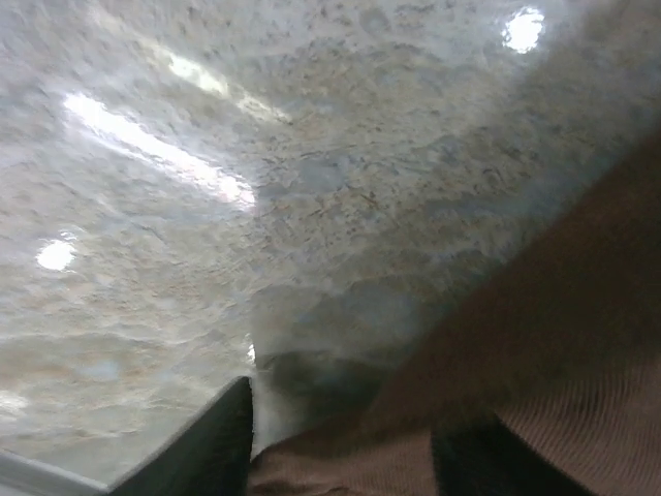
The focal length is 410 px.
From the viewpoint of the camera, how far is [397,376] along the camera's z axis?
9.7 cm

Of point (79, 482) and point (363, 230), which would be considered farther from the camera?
point (79, 482)

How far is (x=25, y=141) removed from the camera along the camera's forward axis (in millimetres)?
76

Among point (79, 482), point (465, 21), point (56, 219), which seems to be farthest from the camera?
point (79, 482)

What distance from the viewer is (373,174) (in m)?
0.07

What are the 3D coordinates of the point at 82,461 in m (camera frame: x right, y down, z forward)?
(-0.081, 0.068, 0.128)

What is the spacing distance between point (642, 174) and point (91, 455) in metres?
0.16

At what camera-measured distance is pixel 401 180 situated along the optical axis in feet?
0.24

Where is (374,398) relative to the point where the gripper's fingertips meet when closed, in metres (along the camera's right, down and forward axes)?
(0.008, 0.003, 0.009)

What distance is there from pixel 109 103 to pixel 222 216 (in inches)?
1.10

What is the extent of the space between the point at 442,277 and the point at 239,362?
0.177 ft

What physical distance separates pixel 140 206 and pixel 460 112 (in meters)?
0.06

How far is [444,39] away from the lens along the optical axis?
6.3cm

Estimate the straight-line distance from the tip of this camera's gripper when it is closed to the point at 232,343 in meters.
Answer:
0.03

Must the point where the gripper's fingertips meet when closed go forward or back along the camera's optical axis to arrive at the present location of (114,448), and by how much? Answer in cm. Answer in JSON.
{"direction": "forward", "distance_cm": 2.9}

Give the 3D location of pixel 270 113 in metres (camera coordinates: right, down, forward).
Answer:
(-0.011, -0.024, 0.071)

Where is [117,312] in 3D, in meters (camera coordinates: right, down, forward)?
(-0.052, 0.015, 0.096)

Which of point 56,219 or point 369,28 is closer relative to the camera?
point 369,28

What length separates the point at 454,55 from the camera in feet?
0.21

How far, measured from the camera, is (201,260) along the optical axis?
0.09 m

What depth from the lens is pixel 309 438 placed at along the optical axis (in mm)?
107

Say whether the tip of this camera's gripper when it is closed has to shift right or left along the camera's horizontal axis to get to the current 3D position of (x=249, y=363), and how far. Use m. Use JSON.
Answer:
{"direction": "left", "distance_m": 0.023}

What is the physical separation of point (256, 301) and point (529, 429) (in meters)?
0.07

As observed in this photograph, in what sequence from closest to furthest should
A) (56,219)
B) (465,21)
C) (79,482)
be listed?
(465,21) < (56,219) < (79,482)

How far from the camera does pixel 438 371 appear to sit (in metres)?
0.09

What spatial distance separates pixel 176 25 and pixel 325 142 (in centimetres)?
3.0
